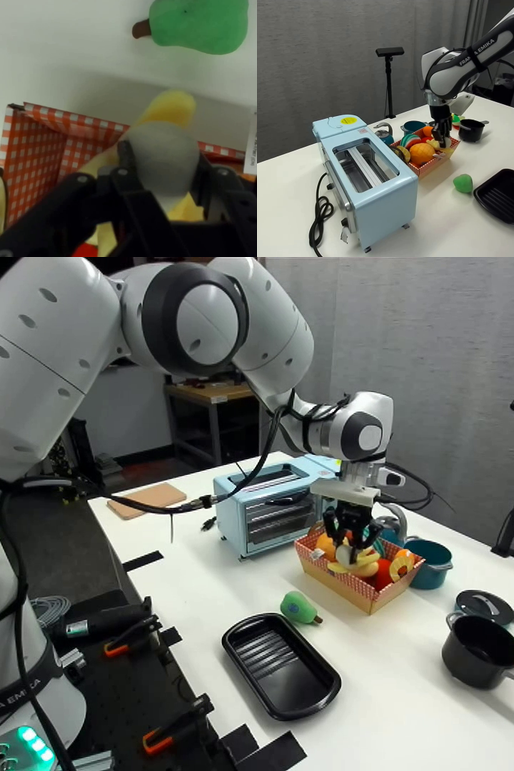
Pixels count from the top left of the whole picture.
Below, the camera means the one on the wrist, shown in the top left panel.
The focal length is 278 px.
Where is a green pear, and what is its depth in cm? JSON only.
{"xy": [199, 22], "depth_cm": 23.2}
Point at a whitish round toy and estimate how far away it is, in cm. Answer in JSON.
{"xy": [166, 147], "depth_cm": 15.6}
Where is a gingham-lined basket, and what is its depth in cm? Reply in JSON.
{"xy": [30, 159], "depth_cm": 22.9}
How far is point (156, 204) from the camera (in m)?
0.097
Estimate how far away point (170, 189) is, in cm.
15.2
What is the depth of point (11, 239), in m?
0.087
